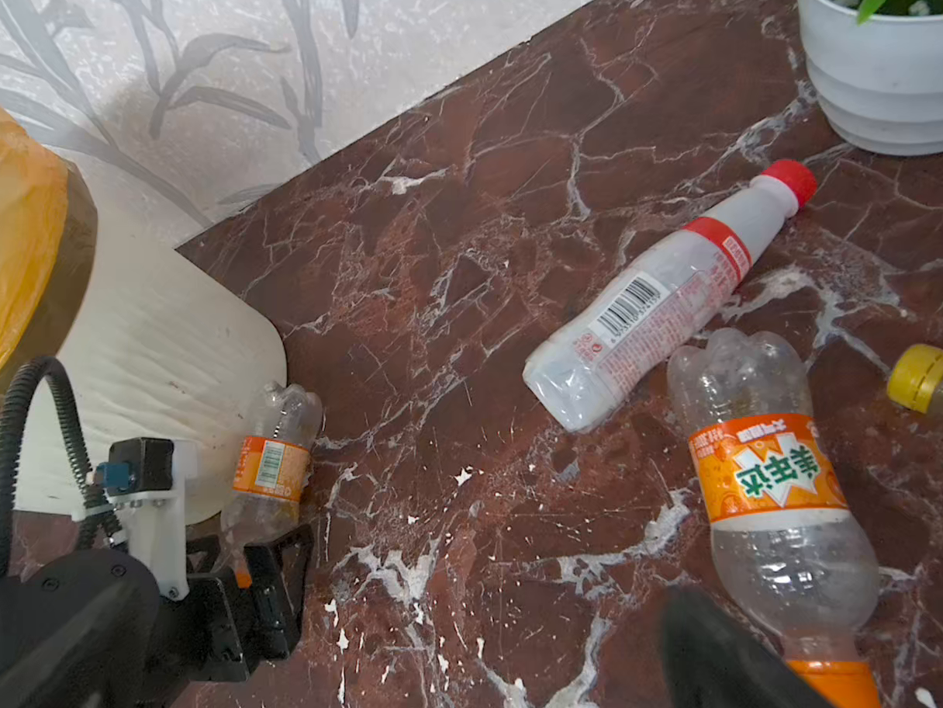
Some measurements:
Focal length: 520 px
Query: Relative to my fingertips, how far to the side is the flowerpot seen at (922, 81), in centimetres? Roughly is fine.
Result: Right 26 cm.
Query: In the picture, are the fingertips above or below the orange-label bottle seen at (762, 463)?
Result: Below.
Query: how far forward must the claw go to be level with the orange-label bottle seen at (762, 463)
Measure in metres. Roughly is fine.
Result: 0.13 m.
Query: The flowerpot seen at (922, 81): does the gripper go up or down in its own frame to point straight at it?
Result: Up.
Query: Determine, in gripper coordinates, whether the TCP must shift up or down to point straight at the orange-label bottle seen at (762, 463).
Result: Down.
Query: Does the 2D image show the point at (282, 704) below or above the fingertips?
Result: Below.
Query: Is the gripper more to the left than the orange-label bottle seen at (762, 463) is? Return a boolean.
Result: True
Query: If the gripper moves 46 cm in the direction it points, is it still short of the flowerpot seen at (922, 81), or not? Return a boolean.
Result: False
